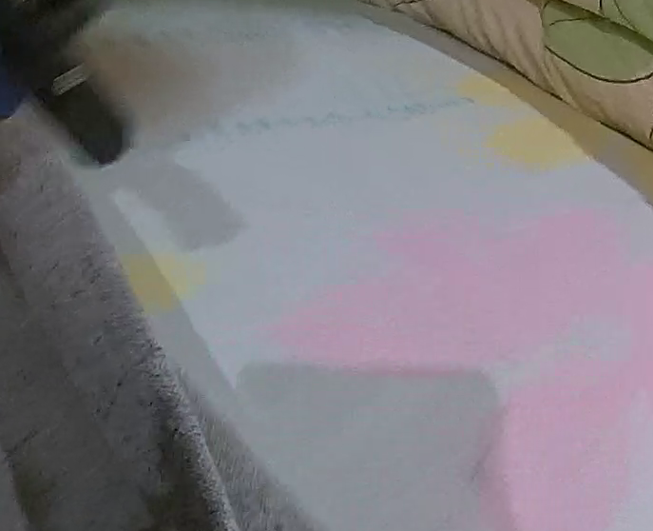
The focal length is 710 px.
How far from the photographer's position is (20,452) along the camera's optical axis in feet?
0.60

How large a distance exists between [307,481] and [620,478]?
13.1cm

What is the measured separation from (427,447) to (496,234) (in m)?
0.17

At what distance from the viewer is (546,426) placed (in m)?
0.28

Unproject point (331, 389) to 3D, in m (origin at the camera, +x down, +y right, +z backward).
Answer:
(0.047, 0.002, -0.267)

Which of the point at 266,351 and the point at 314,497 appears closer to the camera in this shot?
the point at 314,497

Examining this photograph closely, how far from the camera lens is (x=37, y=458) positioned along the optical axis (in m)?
0.18

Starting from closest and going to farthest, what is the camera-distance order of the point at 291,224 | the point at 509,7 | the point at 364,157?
the point at 291,224 → the point at 364,157 → the point at 509,7

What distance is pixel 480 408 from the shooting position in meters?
0.28

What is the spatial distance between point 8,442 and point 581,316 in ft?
0.90

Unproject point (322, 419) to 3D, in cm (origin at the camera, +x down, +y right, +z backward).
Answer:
(5.5, -0.1, -25.3)

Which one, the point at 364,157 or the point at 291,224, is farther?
the point at 364,157

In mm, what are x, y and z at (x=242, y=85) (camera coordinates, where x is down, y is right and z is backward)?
(-131, -57, -501)

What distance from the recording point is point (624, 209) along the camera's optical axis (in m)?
0.47

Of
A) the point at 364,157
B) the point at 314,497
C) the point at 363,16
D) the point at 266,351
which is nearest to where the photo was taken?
the point at 314,497

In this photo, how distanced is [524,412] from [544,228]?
0.16m

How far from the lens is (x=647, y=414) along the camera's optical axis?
11.73 inches

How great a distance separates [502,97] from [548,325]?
0.30 m

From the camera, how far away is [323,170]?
1.349ft

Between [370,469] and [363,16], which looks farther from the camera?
[363,16]

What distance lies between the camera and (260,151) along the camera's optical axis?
16.41 inches

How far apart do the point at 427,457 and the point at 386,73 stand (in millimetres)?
401

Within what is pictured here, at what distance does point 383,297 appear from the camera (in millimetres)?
322
